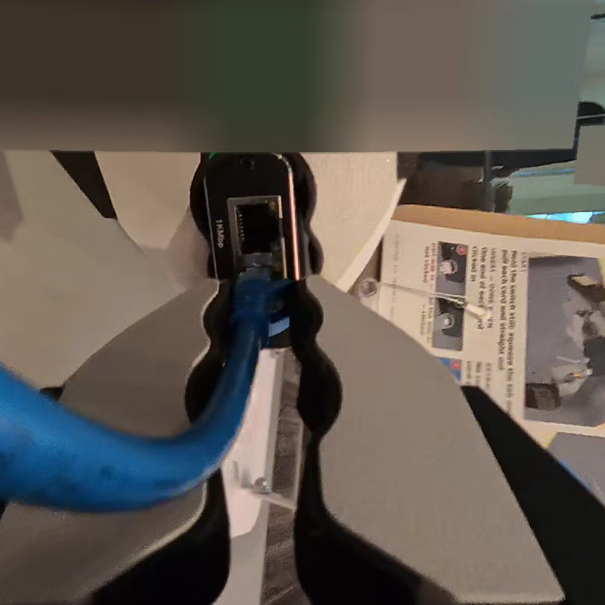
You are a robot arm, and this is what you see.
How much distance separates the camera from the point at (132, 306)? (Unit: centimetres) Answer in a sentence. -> The point at (132, 306) sits about 38.4 cm away.
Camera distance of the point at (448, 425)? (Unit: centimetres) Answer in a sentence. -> The camera is 8.8 cm from the point at (448, 425).
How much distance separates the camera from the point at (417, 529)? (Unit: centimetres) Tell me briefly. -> Estimated at 7.2 cm.
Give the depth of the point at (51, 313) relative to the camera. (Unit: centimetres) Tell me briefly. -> Roughly 31.4 cm.
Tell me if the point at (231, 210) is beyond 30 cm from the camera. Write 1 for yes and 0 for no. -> 0
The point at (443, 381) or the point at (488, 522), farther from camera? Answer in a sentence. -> I think the point at (443, 381).
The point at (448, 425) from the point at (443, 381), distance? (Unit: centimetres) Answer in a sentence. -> It comes to 1.1 cm.
